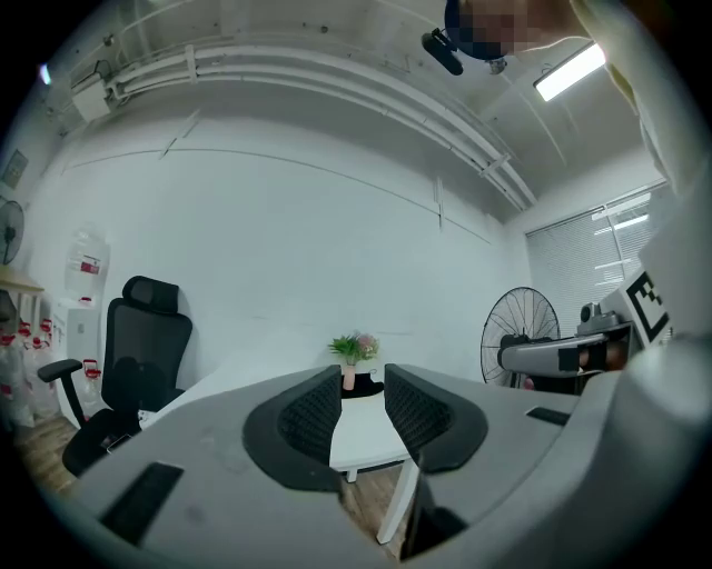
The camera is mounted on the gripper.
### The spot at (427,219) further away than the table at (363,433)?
yes

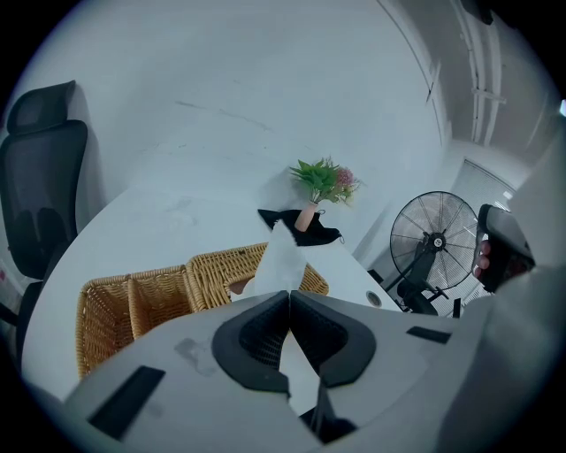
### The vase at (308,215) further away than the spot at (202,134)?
yes

